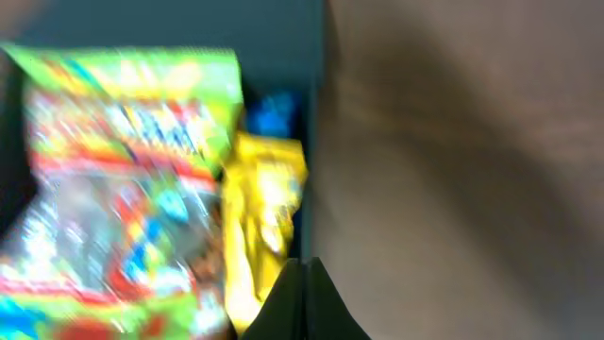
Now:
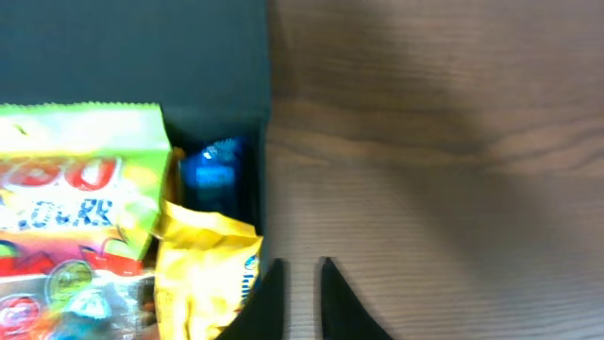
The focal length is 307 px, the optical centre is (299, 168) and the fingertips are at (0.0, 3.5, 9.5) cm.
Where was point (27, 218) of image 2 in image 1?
[141, 136]
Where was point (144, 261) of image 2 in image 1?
[216, 180]
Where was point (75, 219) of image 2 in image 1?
[171, 139]
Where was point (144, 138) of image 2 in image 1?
[223, 82]
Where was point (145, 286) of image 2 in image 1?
[215, 202]
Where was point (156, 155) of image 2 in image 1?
[230, 97]
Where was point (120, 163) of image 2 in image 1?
[204, 101]
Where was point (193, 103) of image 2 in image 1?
[261, 56]
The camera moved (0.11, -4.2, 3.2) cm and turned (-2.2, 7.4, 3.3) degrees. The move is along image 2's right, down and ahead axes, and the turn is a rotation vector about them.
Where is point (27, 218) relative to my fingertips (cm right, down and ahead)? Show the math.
In image 1: (141, 136)
Lens distortion: small
Without the rotation = (141, 136) rotated by (2.2, -7.4, -3.3) degrees = (84, 132)
Parallax in y = 132 - 218 = -86 px
Pixels from centre = 132 - 168 = -36 px
Depth = (focal length * move down - pixels from centre * move ahead) / parallax = (307 * (-4.2) - (-36) * 3.2) / (-86) = (-1289.4 - (-115.2)) / (-86) = -1174.2 / (-86) = 13.7 cm
Right of the camera ~ -12.3 cm
Down from the camera ~ 2.3 cm
From the fingertips = (right, down, depth) - fingertips = (-12.3, 2.3, 13.7) - (0.0, 3.5, 9.5) = (-12.3, -1.2, 4.2) cm
Would the fingertips close on that exact spot? no
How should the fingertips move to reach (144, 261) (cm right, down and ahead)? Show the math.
In image 1: (216, 180)
Lens distortion: small
Without the rotation = (216, 180) rotated by (2.2, -7.4, -3.3) degrees = (172, 175)
Parallax in y = 175 - 261 = -86 px
Pixels from centre = 175 - 168 = 7 px
Depth = (focal length * move down - pixels from centre * move ahead) / parallax = (307 * (-4.2) - 7 * 3.2) / (-86) = (-1289.4 - 22.4) / (-86) = -1311.8 / (-86) = 15.3 cm
Right of the camera = (x - centre x) * depth / focal length = (144 - 299) * 15.3 / 307 = -7.7 cm
Down from the camera = (y - centre y) * depth / focal length = (261 - 168) * 15.3 / 307 = 4.6 cm
From the fingertips = (right, down, depth) - fingertips = (-7.7, 4.6, 15.3) - (0.0, 3.5, 9.5) = (-7.7, 1.1, 5.8) cm
Would the fingertips close on that exact spot? no
